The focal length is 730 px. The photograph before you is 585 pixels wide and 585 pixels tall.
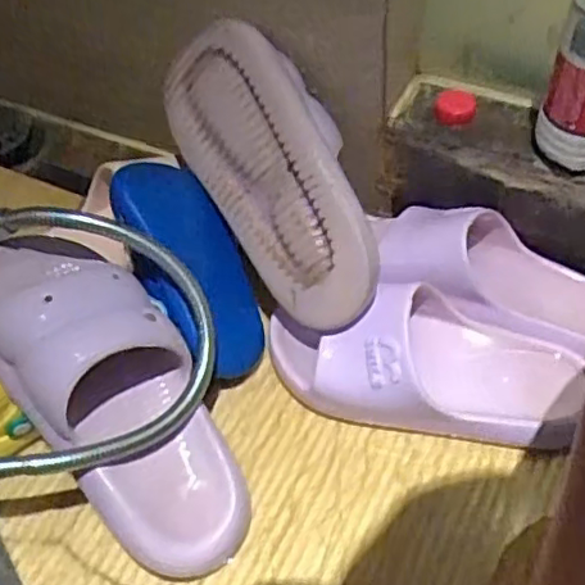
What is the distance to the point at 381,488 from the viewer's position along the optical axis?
51.2 centimetres

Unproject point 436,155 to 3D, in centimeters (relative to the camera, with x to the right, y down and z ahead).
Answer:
(11.5, -10.9, 58.0)

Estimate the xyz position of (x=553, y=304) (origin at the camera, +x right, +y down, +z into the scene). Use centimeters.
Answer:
(20.6, 1.0, 57.4)

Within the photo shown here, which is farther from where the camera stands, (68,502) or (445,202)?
(445,202)

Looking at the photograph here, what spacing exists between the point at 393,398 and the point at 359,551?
104mm

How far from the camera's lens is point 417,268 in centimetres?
57.9

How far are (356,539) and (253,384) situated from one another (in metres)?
0.141

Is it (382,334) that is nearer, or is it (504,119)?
(382,334)

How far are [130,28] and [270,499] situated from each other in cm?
50.3

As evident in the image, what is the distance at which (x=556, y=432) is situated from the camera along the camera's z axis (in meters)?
0.516

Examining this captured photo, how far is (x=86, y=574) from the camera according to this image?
49.7 cm

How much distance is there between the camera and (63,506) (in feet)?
1.742

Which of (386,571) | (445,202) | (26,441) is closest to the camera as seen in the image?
(386,571)

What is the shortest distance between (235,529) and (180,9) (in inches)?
18.52

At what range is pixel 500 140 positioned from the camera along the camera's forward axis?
0.570 m

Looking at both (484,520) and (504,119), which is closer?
(484,520)

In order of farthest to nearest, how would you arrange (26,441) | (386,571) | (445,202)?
1. (445,202)
2. (26,441)
3. (386,571)

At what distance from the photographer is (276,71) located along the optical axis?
0.540 metres

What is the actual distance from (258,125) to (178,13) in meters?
0.228

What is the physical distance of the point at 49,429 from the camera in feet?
1.585

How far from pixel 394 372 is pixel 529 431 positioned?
0.346 ft

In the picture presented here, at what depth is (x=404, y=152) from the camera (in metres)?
0.594

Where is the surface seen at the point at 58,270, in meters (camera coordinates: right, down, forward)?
(-0.170, -0.016, 0.534)
